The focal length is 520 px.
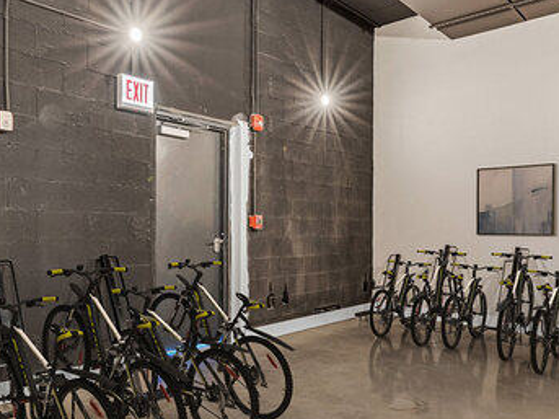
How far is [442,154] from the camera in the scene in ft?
22.5

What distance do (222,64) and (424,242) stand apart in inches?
137

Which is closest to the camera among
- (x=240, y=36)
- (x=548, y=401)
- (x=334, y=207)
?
(x=548, y=401)

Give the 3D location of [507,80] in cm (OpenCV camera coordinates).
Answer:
(255, -145, 643)

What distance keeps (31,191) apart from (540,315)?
4137mm

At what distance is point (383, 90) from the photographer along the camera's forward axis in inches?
290

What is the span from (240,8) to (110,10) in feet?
5.60

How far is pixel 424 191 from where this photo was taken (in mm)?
6965

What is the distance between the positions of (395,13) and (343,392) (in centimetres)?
518

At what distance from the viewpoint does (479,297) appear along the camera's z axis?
19.3 feet

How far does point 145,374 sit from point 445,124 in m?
5.41

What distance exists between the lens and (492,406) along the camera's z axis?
3.59m

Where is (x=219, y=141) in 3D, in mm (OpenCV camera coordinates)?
(-631, -687, 5285)

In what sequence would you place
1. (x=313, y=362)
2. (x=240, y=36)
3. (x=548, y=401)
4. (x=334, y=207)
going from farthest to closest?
(x=334, y=207), (x=240, y=36), (x=313, y=362), (x=548, y=401)

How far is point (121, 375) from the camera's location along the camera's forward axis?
2.57m

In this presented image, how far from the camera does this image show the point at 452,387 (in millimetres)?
3996

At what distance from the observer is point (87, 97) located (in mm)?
3869

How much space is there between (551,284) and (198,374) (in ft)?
15.3

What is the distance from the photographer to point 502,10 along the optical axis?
5845mm

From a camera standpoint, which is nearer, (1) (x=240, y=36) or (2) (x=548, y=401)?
(2) (x=548, y=401)

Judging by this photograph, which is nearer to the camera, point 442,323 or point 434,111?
point 442,323

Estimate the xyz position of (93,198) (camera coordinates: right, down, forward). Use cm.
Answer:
(-144, -9, 387)

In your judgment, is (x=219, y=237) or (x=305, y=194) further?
(x=305, y=194)
